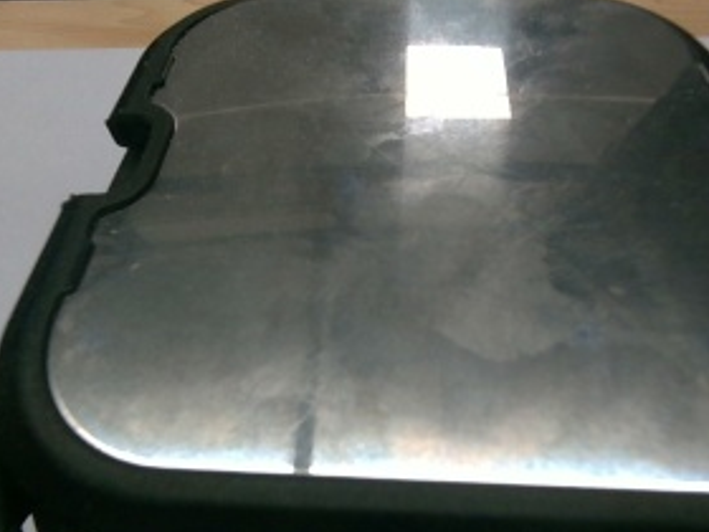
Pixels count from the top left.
(1) Between the spot at (39, 100) and the spot at (138, 31), what's closest to the camera?
(a) the spot at (138, 31) (b) the spot at (39, 100)
Solution: (b)
(2) What's the z-distance of the spot at (92, 160) from the camera?
(a) 0.052 m (b) 0.027 m (c) 0.193 m (d) 0.100 m
Solution: (c)
(3) What distance separates the spot at (6, 277) from the camera?
(a) 0.163 m (b) 0.078 m
Solution: (a)
(4) Is the spot at (97, 21) nearer the camera than the spot at (51, 130), or is it the reverse?
(a) the spot at (51, 130) (b) the spot at (97, 21)
Solution: (a)
(5) Find the distance between the spot at (62, 143) and the camera.
(a) 0.424 m (b) 0.200 m
Solution: (b)
(6) What's the distance between the spot at (51, 130) and the spot at (138, 31)?
(a) 0.432 m (b) 0.268 m (c) 0.103 m (d) 0.166 m
Solution: (c)
